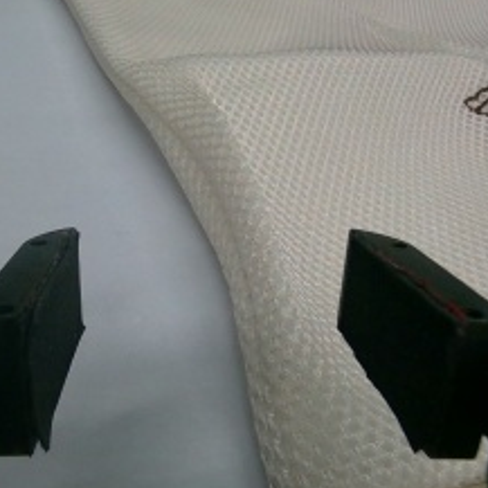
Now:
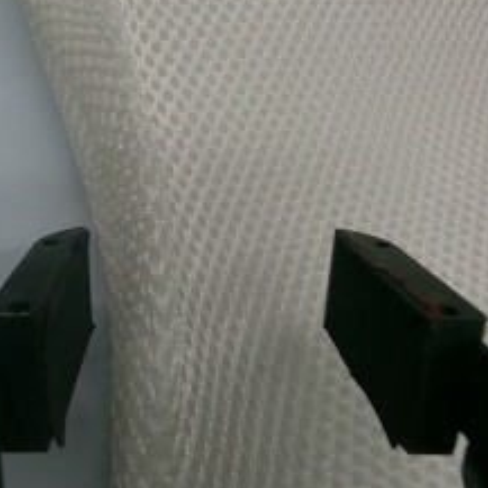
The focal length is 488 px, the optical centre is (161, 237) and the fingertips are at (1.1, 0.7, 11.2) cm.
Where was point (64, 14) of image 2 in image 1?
[164, 89]
